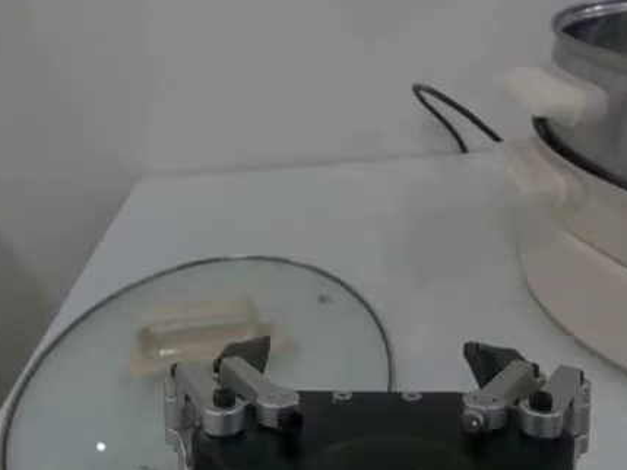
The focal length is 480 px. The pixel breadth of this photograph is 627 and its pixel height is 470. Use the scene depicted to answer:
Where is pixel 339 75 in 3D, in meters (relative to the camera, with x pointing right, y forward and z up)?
(0.034, 0.599, 0.200)

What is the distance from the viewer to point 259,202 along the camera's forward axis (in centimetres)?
59.2

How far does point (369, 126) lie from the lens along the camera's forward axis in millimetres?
638

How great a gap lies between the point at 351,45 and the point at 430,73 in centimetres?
10.8

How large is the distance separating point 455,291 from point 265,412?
32.1 cm

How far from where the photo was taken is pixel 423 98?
0.612 m

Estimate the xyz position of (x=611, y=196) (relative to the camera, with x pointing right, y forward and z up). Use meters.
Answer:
(0.192, 0.297, 0.025)

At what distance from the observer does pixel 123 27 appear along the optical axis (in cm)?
55.8

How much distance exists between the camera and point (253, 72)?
59.2cm

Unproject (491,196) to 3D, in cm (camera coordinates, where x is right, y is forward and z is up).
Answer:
(21.6, 56.9, 4.7)

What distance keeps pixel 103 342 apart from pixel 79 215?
0.338 m

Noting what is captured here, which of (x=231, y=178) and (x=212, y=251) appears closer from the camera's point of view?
(x=212, y=251)

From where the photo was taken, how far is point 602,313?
1.109ft

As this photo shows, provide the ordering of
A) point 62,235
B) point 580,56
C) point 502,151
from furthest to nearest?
point 62,235, point 502,151, point 580,56

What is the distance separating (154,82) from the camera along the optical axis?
0.594 m

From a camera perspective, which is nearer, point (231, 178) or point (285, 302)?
point (285, 302)

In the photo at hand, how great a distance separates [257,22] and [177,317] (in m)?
0.376

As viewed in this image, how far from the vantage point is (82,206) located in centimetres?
67.9

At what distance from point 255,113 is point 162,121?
11.7 centimetres

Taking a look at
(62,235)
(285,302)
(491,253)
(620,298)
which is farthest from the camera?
(62,235)

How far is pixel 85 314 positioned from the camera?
0.435 meters

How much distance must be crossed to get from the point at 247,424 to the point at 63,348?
313mm

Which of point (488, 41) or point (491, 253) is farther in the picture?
point (488, 41)
